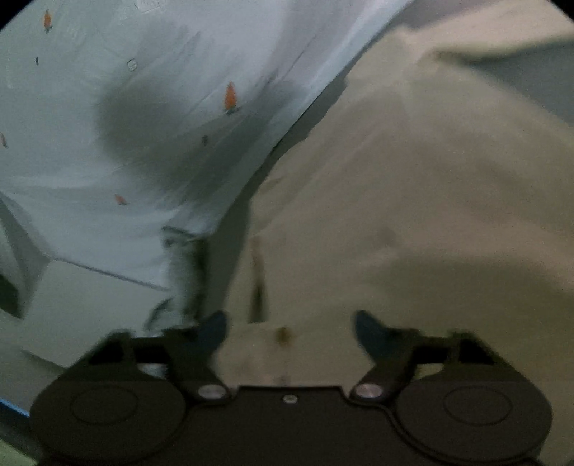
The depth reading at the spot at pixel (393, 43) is 11 inches.
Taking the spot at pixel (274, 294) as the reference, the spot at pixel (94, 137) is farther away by 5 inches.
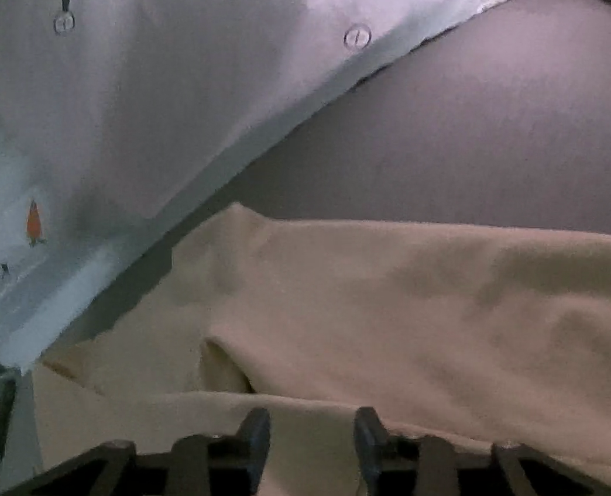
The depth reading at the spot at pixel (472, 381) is 6 inches.
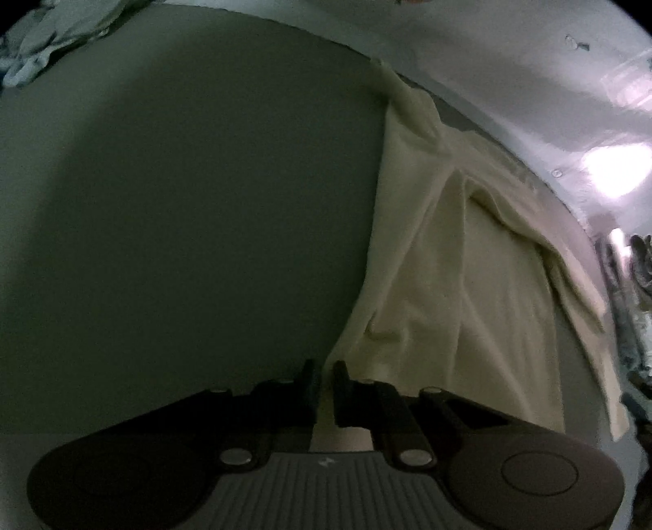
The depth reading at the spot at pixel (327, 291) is 7 inches.
